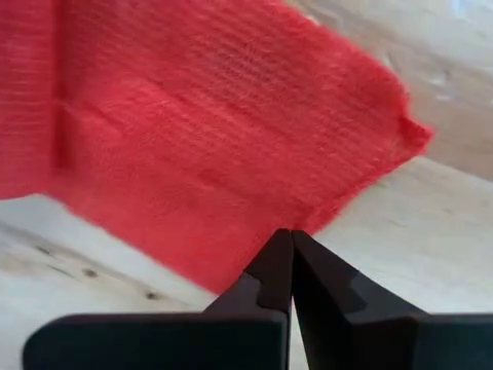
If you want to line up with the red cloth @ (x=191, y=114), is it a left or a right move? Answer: left
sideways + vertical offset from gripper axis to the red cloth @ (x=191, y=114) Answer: 3.2 centimeters to the left, then 4.1 centimeters up
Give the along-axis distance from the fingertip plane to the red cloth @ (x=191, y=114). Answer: about 0.6 centimeters
